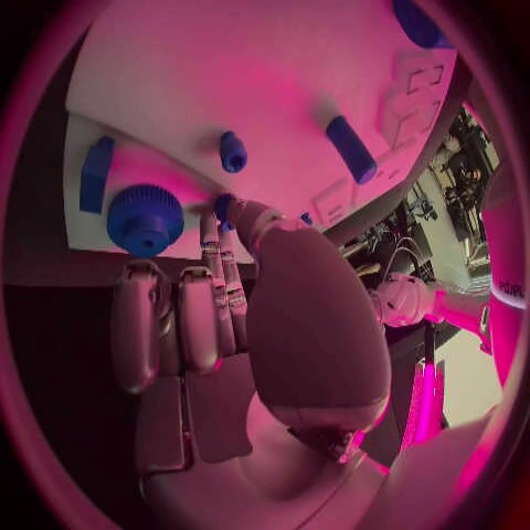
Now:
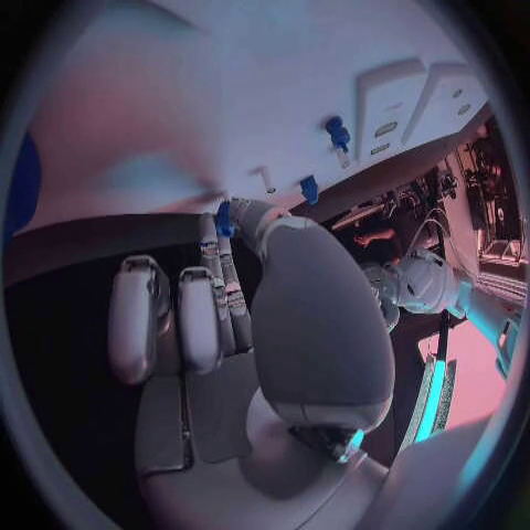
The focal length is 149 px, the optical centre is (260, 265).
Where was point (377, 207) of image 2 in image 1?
[361, 244]
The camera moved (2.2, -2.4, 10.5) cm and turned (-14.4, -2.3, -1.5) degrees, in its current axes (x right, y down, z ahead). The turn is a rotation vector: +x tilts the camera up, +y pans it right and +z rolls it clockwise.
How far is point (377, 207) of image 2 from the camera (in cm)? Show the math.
In image 1: (361, 244)
Lens distortion: too large to triangulate
Depth: about 107.7 cm
